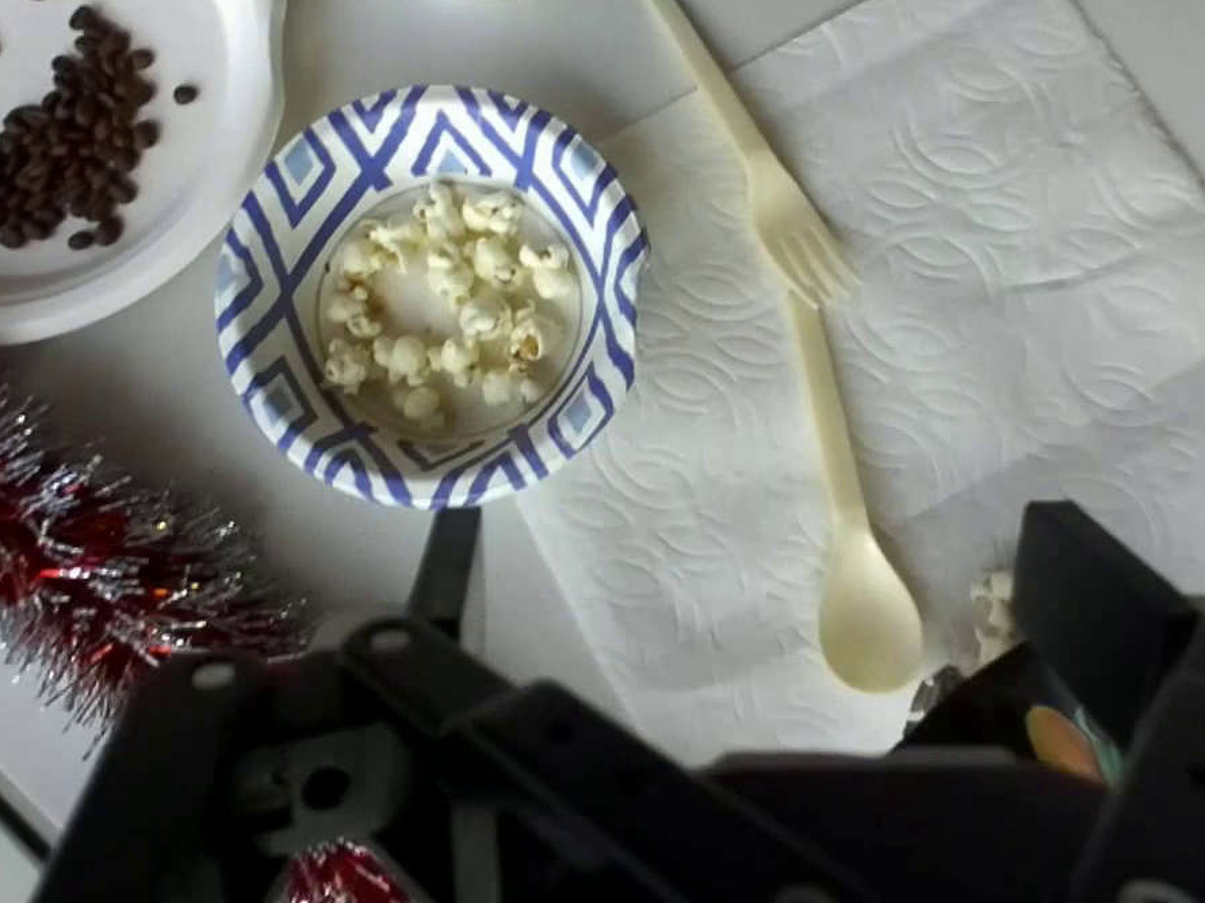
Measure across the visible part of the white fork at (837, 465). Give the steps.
Actual size ≈ 22.7 cm
Opposite edges: (735, 89), (899, 689)
Apparent size = √((899 - 735)² + (689 - 89)²) = 622 px
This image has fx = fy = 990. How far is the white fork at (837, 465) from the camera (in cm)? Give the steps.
Distance = focal length × actual size / apparent size = 990 × 22.7 / 622 = 36.1 cm
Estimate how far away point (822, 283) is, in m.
0.37
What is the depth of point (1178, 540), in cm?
34.5
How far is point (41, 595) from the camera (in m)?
0.33
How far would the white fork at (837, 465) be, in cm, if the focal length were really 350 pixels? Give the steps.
Distance = focal length × actual size / apparent size = 350 × 22.7 / 622 = 12.8 cm
